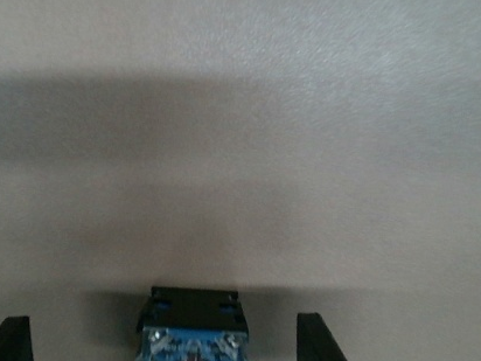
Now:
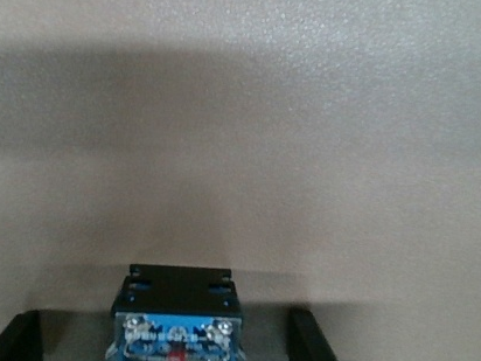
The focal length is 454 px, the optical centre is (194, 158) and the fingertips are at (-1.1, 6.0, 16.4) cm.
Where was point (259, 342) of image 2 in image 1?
[260, 324]
